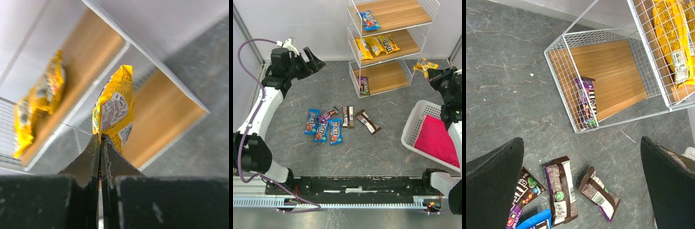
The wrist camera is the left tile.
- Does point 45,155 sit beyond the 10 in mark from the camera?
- yes
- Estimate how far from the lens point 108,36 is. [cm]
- Looks like 30.2 cm.
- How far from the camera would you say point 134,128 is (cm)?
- Estimated at 53.4 cm.
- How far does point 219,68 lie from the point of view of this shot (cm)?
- Estimated at 44.4 cm.
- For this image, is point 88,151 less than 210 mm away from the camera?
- yes
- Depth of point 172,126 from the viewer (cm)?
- Roughly 45.6 cm.
